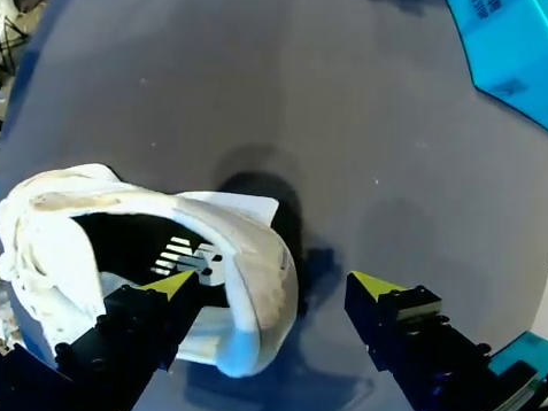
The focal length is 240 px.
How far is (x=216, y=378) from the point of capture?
0.637 feet

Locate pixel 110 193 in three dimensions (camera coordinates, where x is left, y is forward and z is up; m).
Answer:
(0.080, 0.100, 0.004)

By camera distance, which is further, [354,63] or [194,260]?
[354,63]

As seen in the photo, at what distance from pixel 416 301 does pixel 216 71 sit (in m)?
0.208

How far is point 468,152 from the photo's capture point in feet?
0.638

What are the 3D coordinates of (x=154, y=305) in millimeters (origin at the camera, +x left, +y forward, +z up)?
(42, 74, -37)

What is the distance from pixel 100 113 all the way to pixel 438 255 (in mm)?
357

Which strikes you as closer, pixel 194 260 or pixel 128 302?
pixel 128 302

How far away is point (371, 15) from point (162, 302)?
0.295 meters

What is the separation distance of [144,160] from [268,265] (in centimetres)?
14.6

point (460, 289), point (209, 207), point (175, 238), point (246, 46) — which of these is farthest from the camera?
point (460, 289)

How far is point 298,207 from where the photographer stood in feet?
0.616

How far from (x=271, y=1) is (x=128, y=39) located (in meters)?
0.153

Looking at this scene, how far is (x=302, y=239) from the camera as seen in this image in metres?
0.189

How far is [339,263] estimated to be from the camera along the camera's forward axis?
19.2 cm

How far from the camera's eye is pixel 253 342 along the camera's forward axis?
0.231ft

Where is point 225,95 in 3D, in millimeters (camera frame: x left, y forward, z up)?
(40, 180, 89)

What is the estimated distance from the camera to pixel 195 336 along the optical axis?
0.109 metres

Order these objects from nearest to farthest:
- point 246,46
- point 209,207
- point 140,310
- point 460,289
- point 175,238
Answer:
point 140,310 < point 209,207 < point 175,238 < point 246,46 < point 460,289

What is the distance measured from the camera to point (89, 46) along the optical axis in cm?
16.6

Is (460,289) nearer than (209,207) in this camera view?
No

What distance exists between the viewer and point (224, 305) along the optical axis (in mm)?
144

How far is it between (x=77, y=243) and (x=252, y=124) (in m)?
0.149
